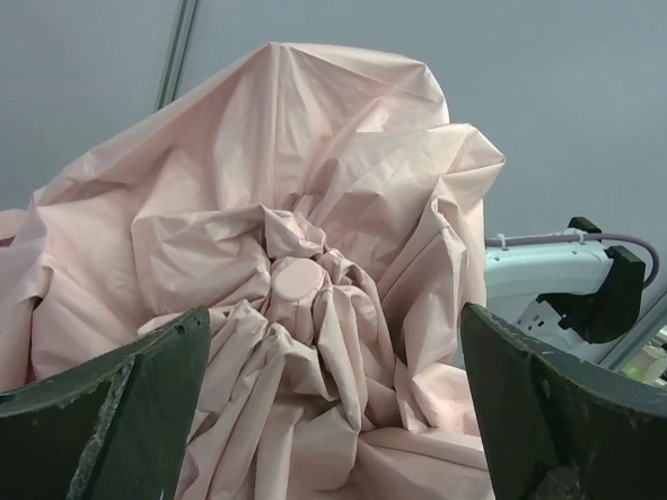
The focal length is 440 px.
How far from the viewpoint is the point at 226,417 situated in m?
0.16

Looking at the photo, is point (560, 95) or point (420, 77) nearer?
point (420, 77)

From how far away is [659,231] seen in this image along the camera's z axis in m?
0.70

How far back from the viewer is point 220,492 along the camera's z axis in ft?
0.53

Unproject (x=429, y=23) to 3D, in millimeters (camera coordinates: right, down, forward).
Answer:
(160, -377, 736)

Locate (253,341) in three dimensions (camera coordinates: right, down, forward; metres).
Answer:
(-0.030, 0.034, 0.165)

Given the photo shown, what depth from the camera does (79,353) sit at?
188 mm

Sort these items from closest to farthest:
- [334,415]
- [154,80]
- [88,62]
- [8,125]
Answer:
[334,415] < [8,125] < [88,62] < [154,80]

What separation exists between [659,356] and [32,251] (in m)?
1.27

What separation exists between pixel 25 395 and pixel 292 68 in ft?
0.79

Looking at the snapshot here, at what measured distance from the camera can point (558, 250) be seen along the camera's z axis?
442mm

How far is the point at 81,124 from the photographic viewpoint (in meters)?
0.81

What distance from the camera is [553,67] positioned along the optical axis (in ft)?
2.26

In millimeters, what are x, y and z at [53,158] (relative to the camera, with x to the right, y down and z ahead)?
(-498, -162, 791)

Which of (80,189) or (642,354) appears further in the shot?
(642,354)

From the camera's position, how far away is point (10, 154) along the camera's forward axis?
2.350 ft

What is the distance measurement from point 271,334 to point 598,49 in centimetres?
73.5

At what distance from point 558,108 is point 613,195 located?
169 millimetres

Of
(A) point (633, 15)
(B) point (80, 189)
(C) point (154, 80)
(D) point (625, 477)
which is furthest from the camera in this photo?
(C) point (154, 80)

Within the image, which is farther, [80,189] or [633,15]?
[633,15]

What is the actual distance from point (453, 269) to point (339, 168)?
0.299 feet

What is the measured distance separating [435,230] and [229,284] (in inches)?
3.95

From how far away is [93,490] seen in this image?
7.8cm
